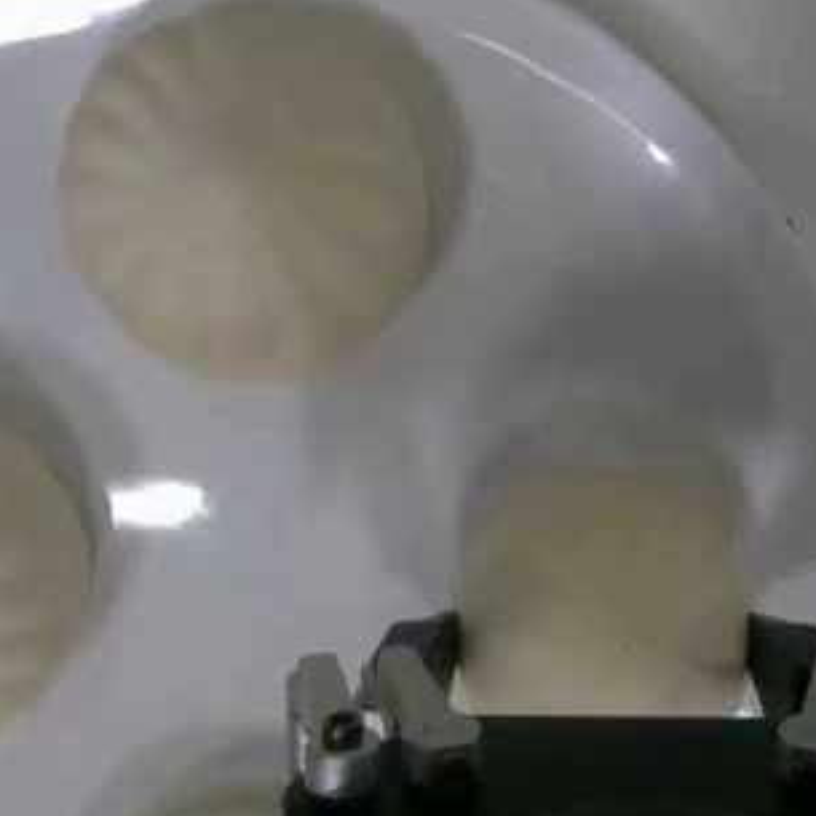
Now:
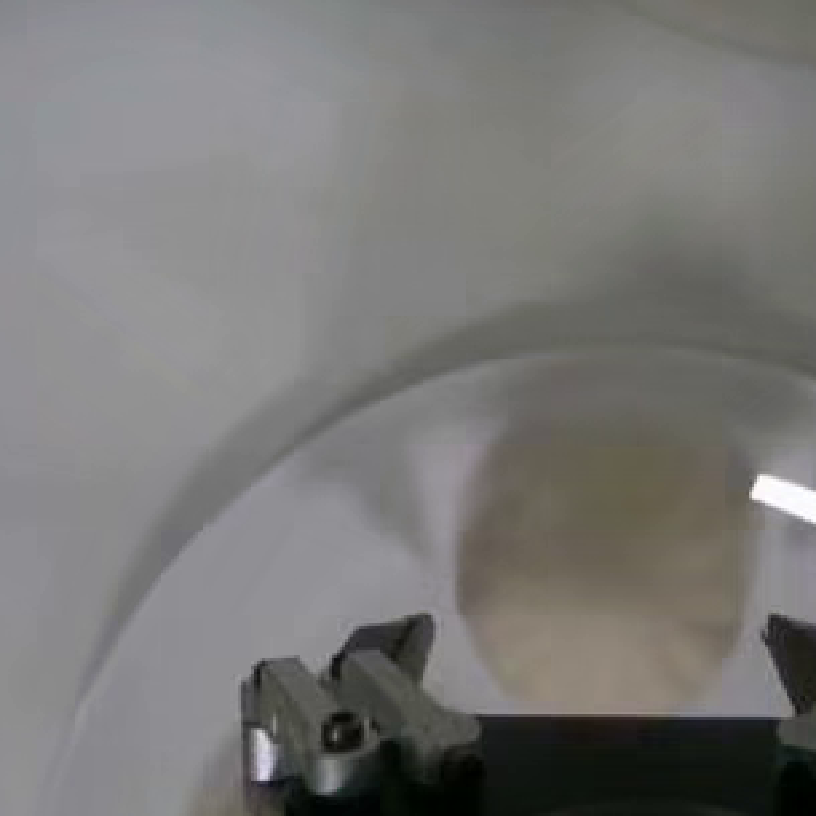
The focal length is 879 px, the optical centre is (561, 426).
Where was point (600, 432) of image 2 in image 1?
[267, 33]
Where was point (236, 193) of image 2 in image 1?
out of view
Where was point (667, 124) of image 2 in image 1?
out of view
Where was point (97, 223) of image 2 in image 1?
out of view
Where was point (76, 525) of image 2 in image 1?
out of view
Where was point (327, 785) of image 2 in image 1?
on the gripper
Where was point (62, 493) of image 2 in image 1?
out of view
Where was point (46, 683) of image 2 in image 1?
out of view
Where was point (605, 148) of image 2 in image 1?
out of view
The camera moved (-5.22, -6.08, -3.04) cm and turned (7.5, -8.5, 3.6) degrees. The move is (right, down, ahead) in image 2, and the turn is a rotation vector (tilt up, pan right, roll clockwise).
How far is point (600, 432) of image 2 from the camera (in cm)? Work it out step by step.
In image 1: (267, 33)
Lens distortion: small
With the camera's turn undone = (267, 33) rotated by (-7.5, 8.5, -3.6) degrees = (398, 189)
Parallax in y = 189 − 432 = -243 px
Pixels from centre = 189 − 426 = -237 px
Depth = (focal length × move down − pixels from centre × move ahead) ÷ parallax = (879 × (-6.08) − (-237) × (-3.04)) ÷ (-243) = (-5344.32 − 720.48) ÷ (-243) = -6064.8 ÷ (-243) = 25.0 cm
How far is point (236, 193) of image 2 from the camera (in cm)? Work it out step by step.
In image 1: out of view, so can't triangulate
Depth ≈ 26.1 cm
